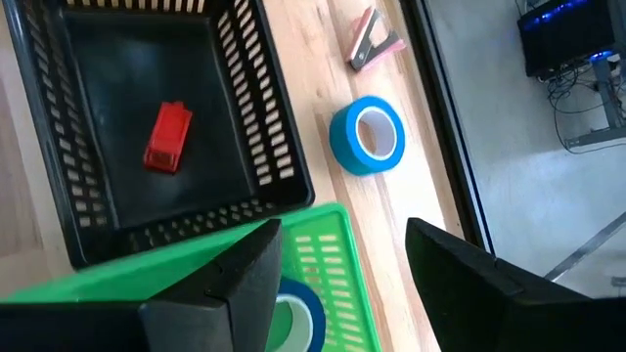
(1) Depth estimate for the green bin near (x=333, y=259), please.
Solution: 0.193 metres.
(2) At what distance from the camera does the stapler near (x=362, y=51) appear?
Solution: 0.272 metres.
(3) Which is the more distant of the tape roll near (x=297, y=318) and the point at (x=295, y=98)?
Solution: The point at (x=295, y=98).
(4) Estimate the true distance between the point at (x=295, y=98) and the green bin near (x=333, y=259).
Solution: 0.126 metres.
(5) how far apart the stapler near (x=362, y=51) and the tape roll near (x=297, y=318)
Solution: 0.217 metres.
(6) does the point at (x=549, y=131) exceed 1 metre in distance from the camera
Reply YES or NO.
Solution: YES.
